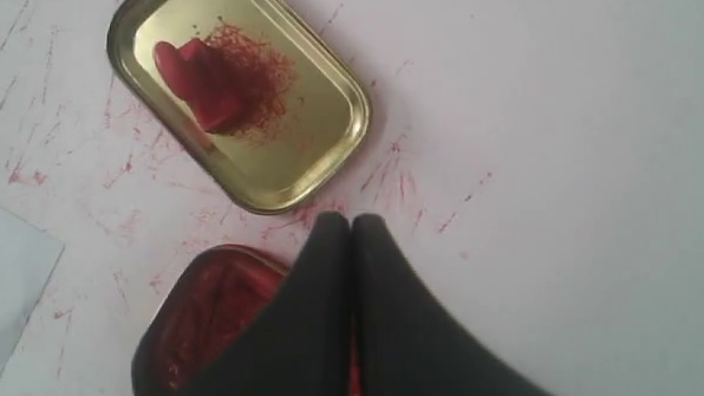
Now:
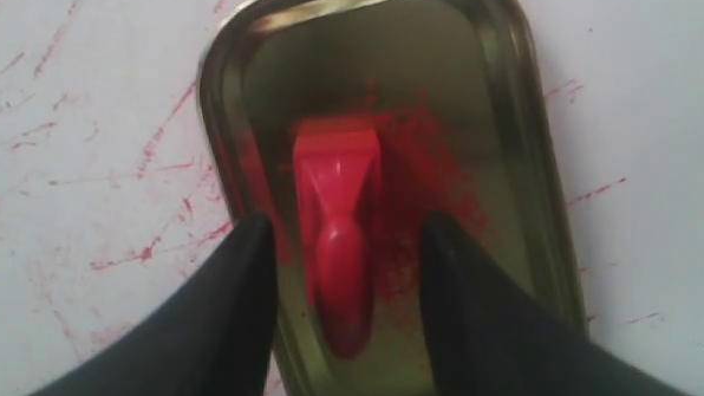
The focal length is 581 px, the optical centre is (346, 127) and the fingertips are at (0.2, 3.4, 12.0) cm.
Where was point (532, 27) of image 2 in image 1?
out of view
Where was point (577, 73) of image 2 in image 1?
out of view
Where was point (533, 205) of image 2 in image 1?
[302, 37]
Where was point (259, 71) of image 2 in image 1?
[138, 45]
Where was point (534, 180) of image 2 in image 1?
[294, 25]
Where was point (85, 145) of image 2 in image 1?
[77, 126]
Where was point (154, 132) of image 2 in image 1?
[106, 103]
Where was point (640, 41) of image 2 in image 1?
out of view
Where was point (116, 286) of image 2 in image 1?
[121, 192]
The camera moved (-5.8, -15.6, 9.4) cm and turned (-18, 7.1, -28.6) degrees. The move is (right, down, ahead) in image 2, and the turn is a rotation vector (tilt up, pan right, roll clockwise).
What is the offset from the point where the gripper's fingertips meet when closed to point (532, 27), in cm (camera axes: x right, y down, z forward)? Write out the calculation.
In image 1: out of view, so can't triangulate
Estimated depth ≈ 14.8 cm
Right of the camera = (x - centre x) · depth / focal length = (532 - 346) · 14.8 / 581 = 4.7 cm
Down from the camera = (y - centre y) · depth / focal length = (27 - 127) · 14.8 / 581 = -2.5 cm
From the fingertips = (right, down, depth) - fingertips = (4.7, -2.5, 14.8) - (0.2, 3.4, 12.0) = (4.5, -5.9, 2.8) cm
Would closing now pinch that exact spot? no
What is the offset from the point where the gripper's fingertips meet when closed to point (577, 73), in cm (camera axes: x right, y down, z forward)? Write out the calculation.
In image 1: out of view, so can't triangulate
Estimated depth ≈ 15.2 cm
Right of the camera = (x - centre x) · depth / focal length = (577 - 346) · 15.2 / 581 = 6.0 cm
Down from the camera = (y - centre y) · depth / focal length = (73 - 127) · 15.2 / 581 = -1.4 cm
From the fingertips = (right, down, depth) - fingertips = (6.0, -1.4, 15.2) - (0.2, 3.4, 12.0) = (5.8, -4.8, 3.2) cm
Would closing now pinch that exact spot? no
